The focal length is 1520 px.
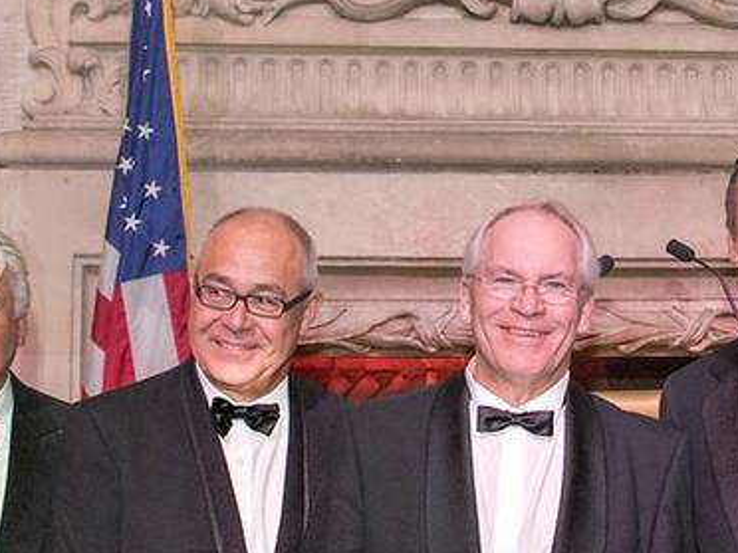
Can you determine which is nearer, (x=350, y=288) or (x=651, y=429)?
(x=651, y=429)

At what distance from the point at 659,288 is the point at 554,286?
293cm

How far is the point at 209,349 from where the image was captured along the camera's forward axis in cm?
270

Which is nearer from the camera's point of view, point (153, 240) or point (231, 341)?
point (231, 341)

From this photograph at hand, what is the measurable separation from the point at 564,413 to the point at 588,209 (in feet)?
9.03

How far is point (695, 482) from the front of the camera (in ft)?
8.43

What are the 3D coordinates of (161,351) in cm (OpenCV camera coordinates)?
(-64, 23, 469)

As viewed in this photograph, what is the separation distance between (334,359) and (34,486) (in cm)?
255

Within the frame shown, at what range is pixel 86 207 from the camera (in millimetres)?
5182

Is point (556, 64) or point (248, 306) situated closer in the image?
point (248, 306)

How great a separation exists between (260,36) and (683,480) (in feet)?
10.2

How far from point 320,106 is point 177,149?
62 cm

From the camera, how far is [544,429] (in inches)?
97.7

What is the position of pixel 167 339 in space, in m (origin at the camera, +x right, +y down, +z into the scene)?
(-0.62, 0.20, 4.70)

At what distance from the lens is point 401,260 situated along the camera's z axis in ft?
17.2

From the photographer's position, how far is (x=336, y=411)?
2.74 m

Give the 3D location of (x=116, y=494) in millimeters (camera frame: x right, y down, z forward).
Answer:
(-442, 382, 2655)

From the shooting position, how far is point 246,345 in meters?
2.69

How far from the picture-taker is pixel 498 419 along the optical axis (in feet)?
8.10

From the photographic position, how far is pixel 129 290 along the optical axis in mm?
4702

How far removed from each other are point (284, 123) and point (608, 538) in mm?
2997
